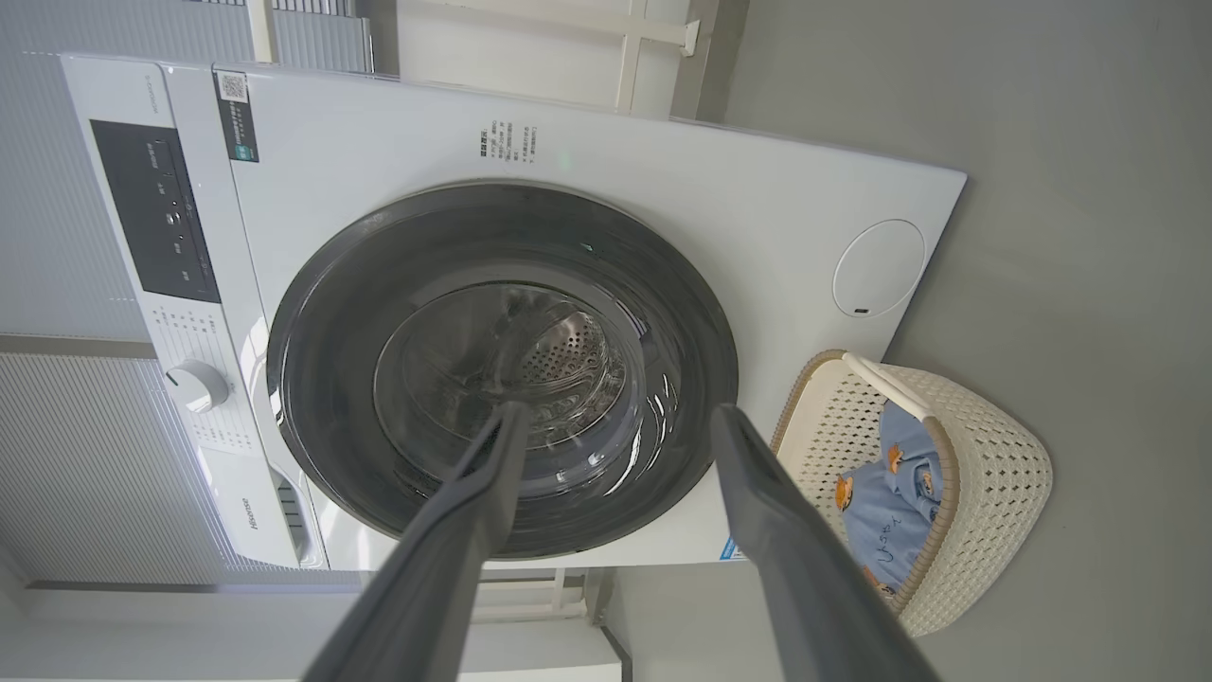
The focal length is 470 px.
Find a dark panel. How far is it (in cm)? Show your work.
Pixel: (156, 213)
Opposite edges: (133, 124), (177, 297)
Apparent size = sqrt((177 - 133)**2 + (297 - 124)**2) = 179 px
True size ~ 14.6 cm
Distance = focal length * true size / apparent size = 470 * 14.6 / 179 = 38.3 cm
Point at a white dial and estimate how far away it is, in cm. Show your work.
Pixel: (196, 386)
Opposite edges: (184, 361), (211, 410)
Apparent size = sqrt((211 - 184)**2 + (410 - 361)**2) = 56 px
True size ~ 5.4 cm
Distance = focal length * true size / apparent size = 470 * 5.4 / 56 = 45.3 cm
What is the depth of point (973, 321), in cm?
47.2
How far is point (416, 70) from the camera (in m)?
1.07
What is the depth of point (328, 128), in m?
0.37
